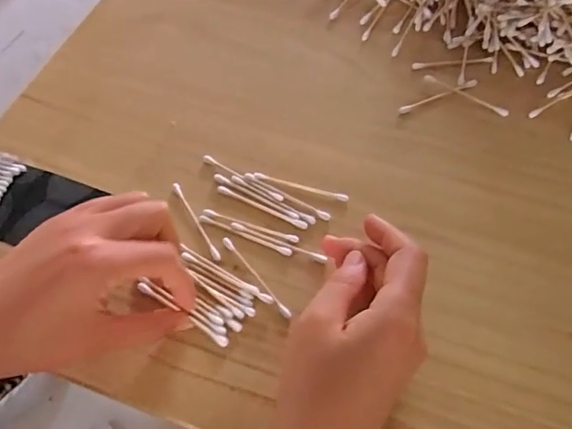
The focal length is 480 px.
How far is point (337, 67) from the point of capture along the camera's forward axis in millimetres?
417

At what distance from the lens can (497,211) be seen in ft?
1.110

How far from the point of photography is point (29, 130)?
1.293 ft

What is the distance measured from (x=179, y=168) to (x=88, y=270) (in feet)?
0.472

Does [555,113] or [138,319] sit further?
[555,113]

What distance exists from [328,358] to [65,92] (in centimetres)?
33.3

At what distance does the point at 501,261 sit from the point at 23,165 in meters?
0.356

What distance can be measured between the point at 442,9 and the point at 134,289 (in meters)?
0.352

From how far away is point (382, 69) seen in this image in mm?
414

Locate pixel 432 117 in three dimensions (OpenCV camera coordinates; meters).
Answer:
(0.116, -0.076, 0.383)

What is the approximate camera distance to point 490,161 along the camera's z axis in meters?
0.359

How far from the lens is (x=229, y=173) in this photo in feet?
1.181

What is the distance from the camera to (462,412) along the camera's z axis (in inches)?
10.80

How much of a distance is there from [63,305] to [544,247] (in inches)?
11.71

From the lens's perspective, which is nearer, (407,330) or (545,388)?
(407,330)

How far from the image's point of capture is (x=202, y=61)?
43.5cm

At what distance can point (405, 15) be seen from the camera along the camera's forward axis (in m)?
0.440

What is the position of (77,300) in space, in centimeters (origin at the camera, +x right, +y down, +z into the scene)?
(-10.4, 4.3, 24.2)

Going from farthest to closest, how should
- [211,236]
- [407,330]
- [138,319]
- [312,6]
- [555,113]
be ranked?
[312,6] → [555,113] → [211,236] → [138,319] → [407,330]

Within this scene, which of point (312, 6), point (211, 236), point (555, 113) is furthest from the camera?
point (312, 6)

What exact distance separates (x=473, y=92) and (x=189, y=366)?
0.303 meters

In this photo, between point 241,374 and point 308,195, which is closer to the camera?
point 241,374

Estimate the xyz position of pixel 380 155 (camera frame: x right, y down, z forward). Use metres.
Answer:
(0.072, -0.045, 0.368)
